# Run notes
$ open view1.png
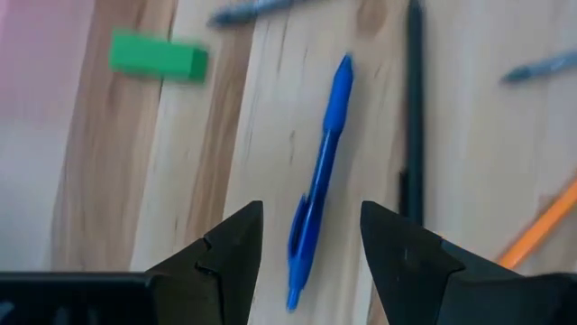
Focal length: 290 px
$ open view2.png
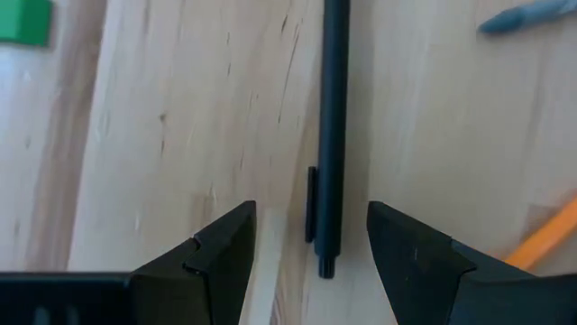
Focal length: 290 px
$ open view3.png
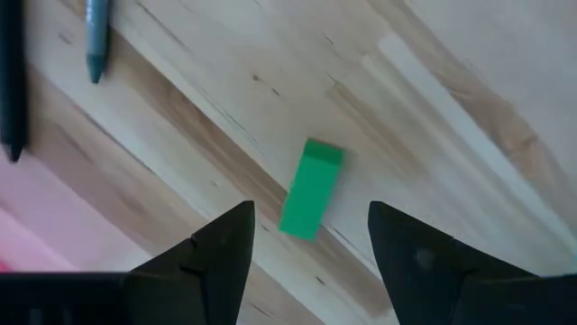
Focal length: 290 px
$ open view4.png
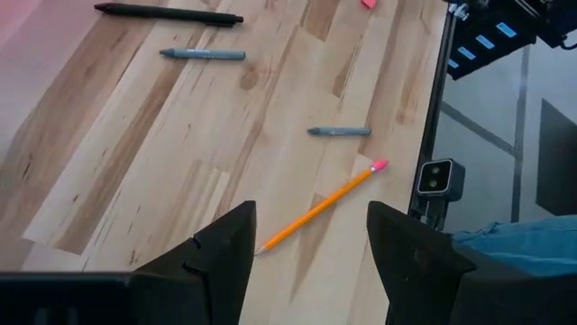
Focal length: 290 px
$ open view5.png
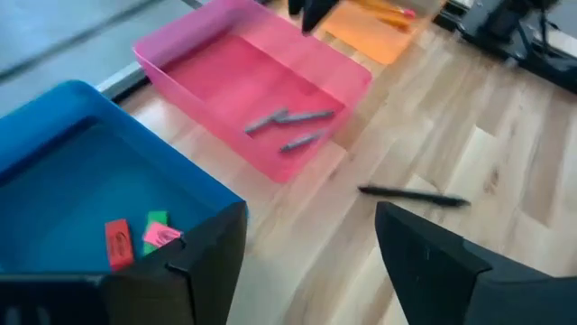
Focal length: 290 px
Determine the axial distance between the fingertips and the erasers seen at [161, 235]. 0.156 m
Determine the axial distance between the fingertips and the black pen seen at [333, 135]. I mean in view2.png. 0.012 m
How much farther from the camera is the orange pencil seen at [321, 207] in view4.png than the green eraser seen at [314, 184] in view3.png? 0.181 m
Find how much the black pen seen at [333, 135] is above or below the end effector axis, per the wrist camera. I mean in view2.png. up by 0.028 m
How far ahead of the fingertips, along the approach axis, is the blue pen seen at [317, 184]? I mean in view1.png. 0.048 m
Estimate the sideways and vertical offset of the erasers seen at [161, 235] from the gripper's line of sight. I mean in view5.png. left by 0.141 m, down by 0.112 m
